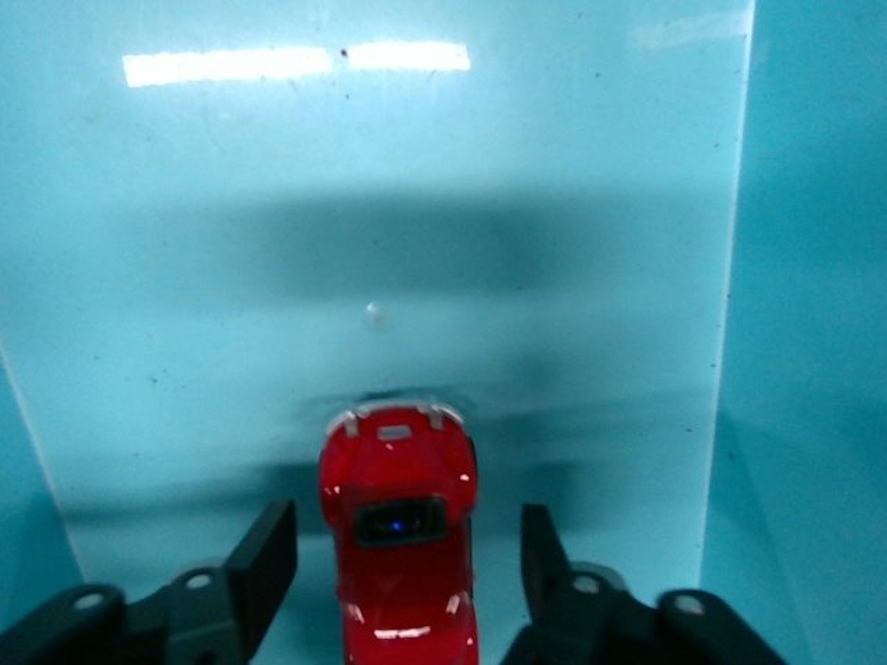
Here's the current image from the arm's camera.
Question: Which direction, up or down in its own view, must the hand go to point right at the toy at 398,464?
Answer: Up

